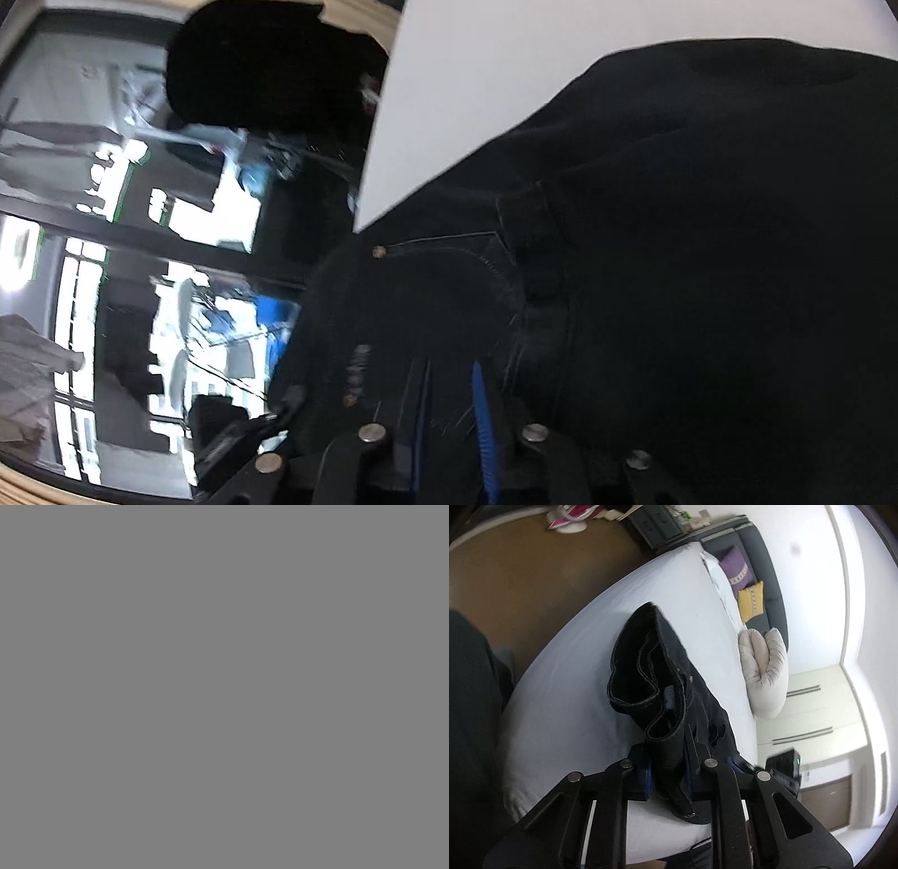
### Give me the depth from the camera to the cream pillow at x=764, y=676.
1.40 m.

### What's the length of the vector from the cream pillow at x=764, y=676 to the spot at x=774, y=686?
0.15 m.

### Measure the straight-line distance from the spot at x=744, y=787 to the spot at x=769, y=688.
1.47 m.

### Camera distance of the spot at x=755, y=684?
1.40 m.

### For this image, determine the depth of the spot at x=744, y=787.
0.07 m.

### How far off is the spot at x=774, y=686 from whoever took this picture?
1.29 m.

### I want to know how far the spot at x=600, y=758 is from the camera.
0.16 m.

